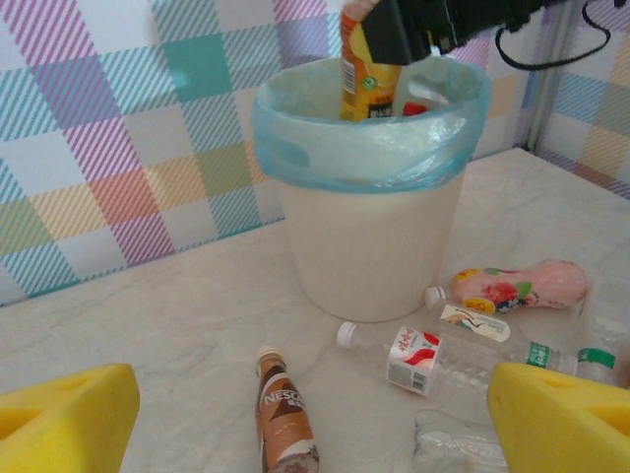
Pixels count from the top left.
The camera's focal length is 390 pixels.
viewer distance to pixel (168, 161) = 65 cm
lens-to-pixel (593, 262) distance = 60 cm
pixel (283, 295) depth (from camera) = 61 cm
